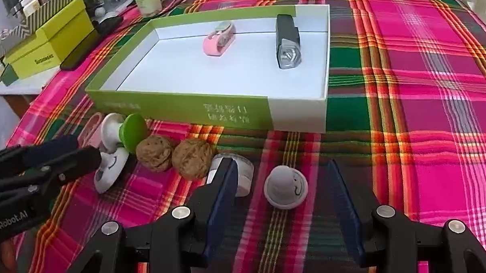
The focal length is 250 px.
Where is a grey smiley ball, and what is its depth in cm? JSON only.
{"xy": [286, 187], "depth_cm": 13.2}
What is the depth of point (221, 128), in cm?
19.0
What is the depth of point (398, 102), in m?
0.186
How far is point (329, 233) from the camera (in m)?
0.126
